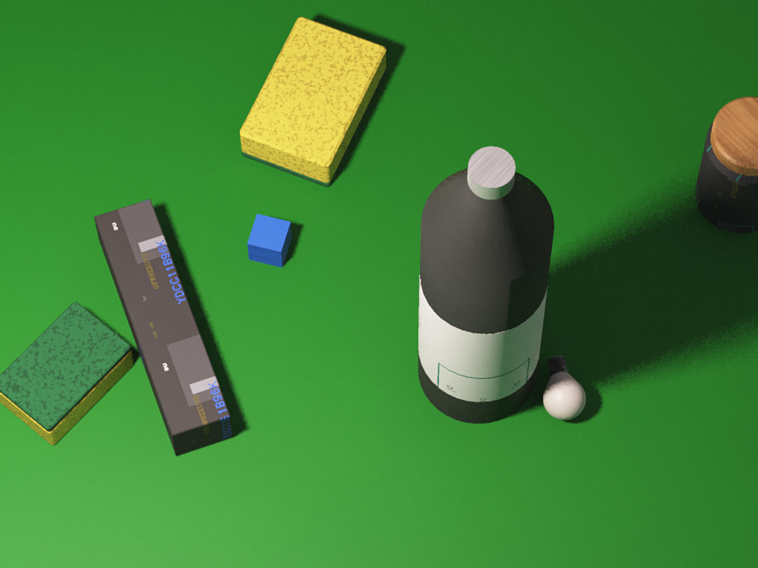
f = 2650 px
Q1. What is the distance between the camera and the bulb near (563, 391)? (Unit: m) Round it.
A1. Roughly 1.9 meters from the viewpoint.

Q2. What is the distance between the camera and the bottle near (482, 289)? (Unit: m) Round it.
A2. Roughly 1.7 meters from the viewpoint.

Q3. What is the distance between the camera and the surface at (289, 101)? (Unit: m) Round it.
A3. Roughly 2.0 meters from the viewpoint.

Q4. What is the distance between the camera and the cube near (269, 241)? (Unit: m) Round it.
A4. Roughly 2.0 meters from the viewpoint.

Q5. What is the distance between the camera and the sponge near (64, 372)? (Unit: m) Round it.
A5. Roughly 1.9 meters from the viewpoint.

Q6. What is the distance between the camera and the surface at (134, 321)? (Unit: m) Round it.
A6. Roughly 1.9 meters from the viewpoint.

Q7. I want to know how far the surface at (375, 377) is from the camera. (Unit: m) Round it.
A7. Maybe 2.0 meters.

